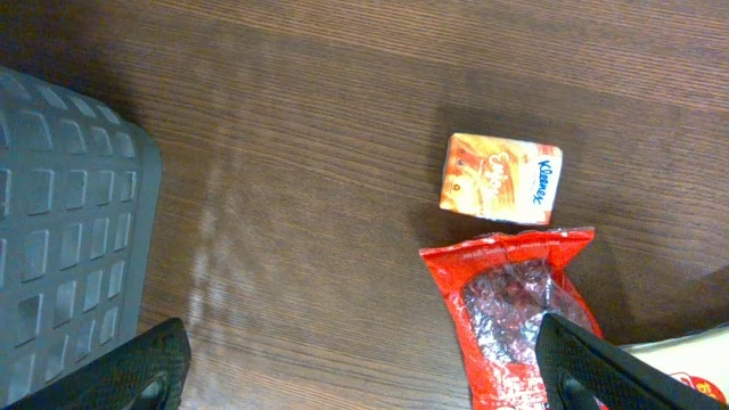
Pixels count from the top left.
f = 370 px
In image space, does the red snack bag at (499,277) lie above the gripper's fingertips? Yes.
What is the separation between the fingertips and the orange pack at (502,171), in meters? Approximately 0.189 meters.
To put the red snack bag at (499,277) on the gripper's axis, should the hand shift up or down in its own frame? It's down.
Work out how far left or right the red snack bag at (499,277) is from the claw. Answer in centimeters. Just about 9.1 centimeters to the right.
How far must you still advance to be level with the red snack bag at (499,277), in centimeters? About 13.1 centimeters along the axis.
